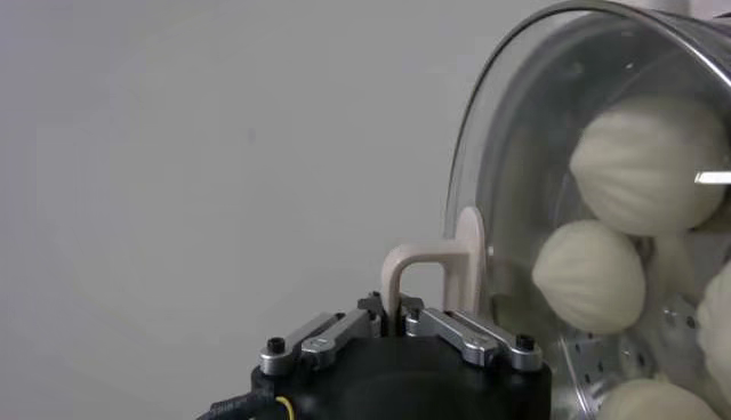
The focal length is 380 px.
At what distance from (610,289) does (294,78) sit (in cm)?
40.7

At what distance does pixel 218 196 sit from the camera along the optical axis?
479 millimetres

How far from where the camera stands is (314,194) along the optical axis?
0.487m

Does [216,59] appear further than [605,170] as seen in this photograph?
Yes

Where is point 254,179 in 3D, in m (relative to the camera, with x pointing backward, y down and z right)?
(-0.481, -0.043, -0.147)

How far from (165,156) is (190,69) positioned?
0.114m

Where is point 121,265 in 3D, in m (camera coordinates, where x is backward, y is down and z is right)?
(-0.477, 0.066, -0.317)

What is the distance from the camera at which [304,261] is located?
491 millimetres

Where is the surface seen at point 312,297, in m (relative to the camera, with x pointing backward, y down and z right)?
(-0.494, 0.110, -0.075)

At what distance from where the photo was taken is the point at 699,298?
19.6 centimetres

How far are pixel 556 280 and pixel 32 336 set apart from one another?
609mm

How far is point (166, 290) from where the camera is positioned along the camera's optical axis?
0.482m

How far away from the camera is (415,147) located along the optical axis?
48.8cm

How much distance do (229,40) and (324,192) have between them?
222 mm

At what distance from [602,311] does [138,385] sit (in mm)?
539

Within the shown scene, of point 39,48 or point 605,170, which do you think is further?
point 39,48

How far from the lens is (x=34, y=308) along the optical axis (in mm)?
472

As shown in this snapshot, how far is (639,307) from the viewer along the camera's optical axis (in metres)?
0.228

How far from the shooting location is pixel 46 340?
18.72 inches
